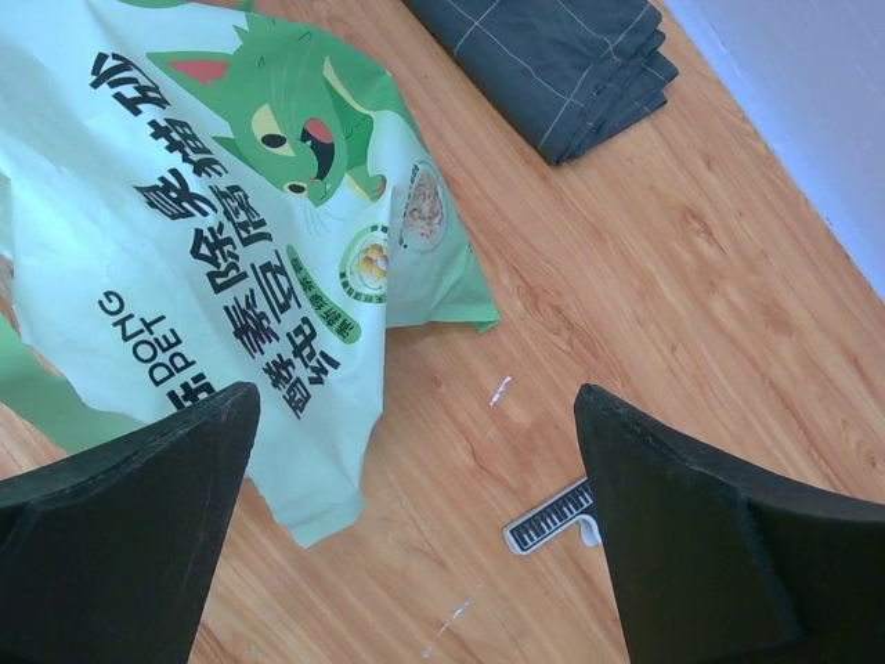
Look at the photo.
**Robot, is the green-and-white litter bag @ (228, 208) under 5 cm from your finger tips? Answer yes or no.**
No.

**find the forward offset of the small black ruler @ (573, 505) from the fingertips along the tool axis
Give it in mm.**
The small black ruler @ (573, 505): 64 mm.

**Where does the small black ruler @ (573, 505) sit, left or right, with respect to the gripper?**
From what I can see, right.

